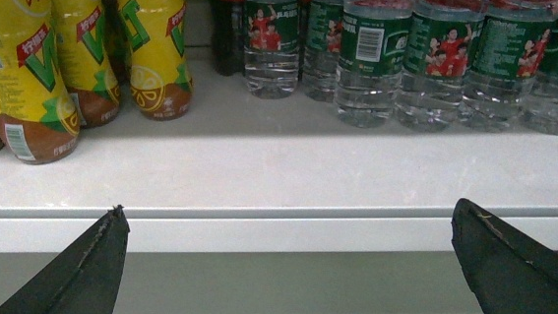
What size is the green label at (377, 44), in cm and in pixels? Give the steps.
Actual size ≈ 5.9 cm
Opposite edges: (342, 41), (404, 48)
Size in pixels = √((404 - 342)² + (48 - 41)²) = 62 px
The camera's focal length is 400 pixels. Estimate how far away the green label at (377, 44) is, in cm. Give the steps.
Distance = focal length · actual size / size in pixels = 400 · 5.9 / 62 = 38.1 cm
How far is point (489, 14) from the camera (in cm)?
35.8
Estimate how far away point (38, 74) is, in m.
0.322
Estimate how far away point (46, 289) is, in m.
0.071
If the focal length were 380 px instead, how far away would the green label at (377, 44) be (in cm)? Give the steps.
Distance = focal length · actual size / size in pixels = 380 · 5.9 / 62 = 36.2 cm
